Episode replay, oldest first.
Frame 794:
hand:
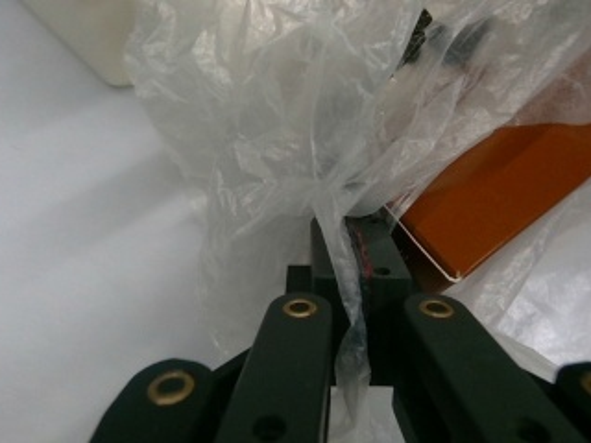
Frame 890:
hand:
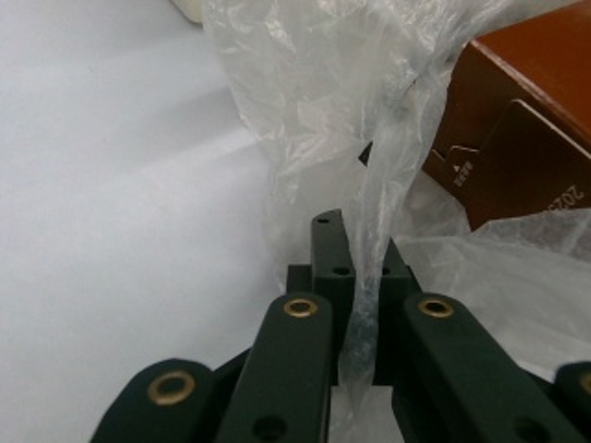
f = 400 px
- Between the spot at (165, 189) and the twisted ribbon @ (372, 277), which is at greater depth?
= spot at (165, 189)
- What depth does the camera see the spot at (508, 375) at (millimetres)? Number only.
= 52
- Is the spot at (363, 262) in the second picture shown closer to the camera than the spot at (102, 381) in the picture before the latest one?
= Yes.
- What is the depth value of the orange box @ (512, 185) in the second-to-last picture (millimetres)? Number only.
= 105
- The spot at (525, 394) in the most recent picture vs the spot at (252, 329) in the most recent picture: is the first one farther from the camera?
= No.
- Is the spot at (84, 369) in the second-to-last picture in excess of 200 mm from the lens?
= No.
